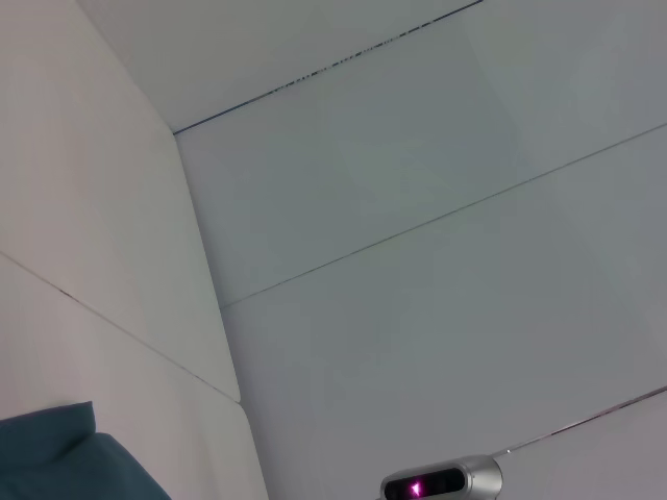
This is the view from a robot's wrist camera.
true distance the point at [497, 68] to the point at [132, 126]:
0.64 m
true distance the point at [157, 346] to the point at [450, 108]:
0.69 m
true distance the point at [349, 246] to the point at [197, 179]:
0.34 m
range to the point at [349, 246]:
1.09 m
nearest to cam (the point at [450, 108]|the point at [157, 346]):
The point at [157, 346]
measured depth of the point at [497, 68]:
1.15 m
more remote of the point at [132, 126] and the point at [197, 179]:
The point at [197, 179]
